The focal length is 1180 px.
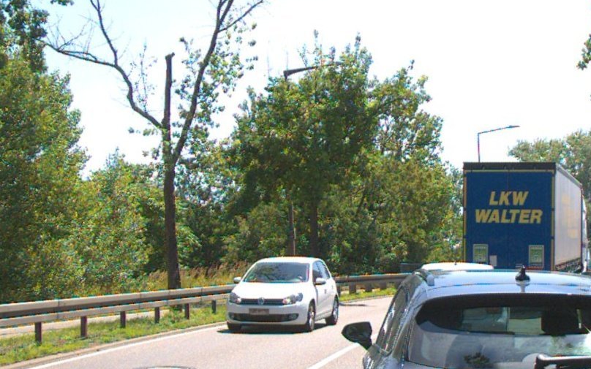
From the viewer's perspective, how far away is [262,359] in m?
17.8

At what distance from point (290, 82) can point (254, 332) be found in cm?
1644

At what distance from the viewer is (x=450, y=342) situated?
512cm

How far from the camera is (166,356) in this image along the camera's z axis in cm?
1821

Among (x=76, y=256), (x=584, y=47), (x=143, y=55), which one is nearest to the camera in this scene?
(x=584, y=47)

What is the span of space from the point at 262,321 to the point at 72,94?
10.1 m

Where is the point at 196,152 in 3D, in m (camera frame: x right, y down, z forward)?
(-2.37, -0.73, 28.63)

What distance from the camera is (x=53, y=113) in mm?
31105

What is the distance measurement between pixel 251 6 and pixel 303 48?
505 inches

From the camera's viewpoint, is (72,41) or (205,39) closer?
(72,41)

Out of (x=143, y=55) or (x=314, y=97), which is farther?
(x=314, y=97)

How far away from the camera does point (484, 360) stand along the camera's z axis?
16.3 feet

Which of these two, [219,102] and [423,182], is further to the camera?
[423,182]

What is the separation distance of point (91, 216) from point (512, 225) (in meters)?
12.5

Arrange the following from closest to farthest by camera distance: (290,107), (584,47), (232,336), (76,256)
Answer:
(584,47), (232,336), (76,256), (290,107)

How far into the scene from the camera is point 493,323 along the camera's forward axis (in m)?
5.40

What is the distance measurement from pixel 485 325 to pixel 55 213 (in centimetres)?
2585

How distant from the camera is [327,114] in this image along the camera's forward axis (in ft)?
129

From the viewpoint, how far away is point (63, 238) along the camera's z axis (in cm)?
3225

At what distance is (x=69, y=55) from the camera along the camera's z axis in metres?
26.5

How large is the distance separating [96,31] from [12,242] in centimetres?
663

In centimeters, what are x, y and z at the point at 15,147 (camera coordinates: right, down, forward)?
(-691, -85, 3001)

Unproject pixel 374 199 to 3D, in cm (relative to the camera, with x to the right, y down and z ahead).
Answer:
(371, 64, 5564)
